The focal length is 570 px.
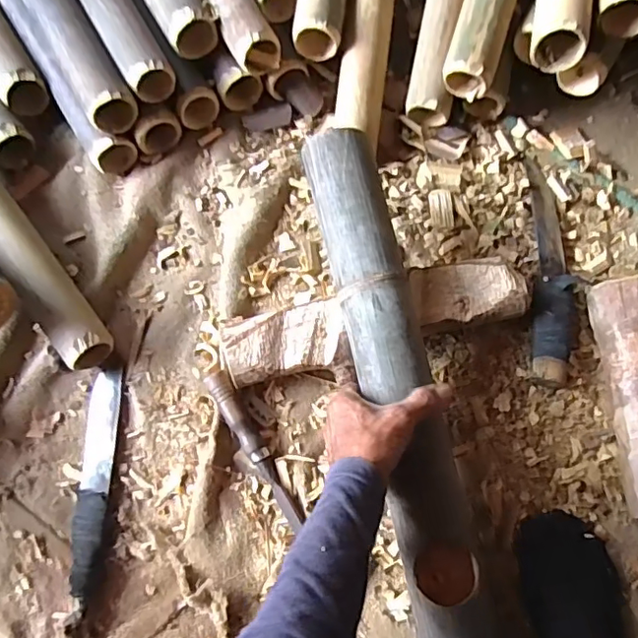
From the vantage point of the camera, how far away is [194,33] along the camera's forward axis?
0.70m

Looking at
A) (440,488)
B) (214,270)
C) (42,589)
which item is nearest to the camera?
(440,488)

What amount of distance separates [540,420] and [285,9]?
1.880 ft

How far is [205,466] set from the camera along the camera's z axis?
602mm

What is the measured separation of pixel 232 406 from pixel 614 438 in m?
0.41

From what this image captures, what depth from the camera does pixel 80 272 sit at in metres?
0.71

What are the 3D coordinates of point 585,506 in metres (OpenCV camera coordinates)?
(0.280, 0.197, 0.559)

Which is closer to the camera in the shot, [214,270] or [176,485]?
[176,485]

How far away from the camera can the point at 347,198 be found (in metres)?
0.57

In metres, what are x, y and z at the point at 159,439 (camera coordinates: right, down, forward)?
(-0.174, 0.133, 0.628)

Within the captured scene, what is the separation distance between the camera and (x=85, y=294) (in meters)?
0.68

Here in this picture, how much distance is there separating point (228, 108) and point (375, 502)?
0.53 meters

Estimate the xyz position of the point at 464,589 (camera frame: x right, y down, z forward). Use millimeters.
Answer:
(136, 254, 502)

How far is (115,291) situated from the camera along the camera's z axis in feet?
2.27

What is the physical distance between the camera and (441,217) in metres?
0.69

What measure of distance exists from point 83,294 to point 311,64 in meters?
0.40

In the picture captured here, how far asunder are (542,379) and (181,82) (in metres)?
0.55

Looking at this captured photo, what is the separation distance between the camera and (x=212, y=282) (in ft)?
2.28

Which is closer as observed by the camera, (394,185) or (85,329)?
(85,329)

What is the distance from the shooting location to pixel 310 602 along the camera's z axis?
0.34m

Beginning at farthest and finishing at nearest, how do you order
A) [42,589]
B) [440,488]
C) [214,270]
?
1. [214,270]
2. [42,589]
3. [440,488]

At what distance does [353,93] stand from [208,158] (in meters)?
0.20

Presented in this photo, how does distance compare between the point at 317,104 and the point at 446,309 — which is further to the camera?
the point at 317,104
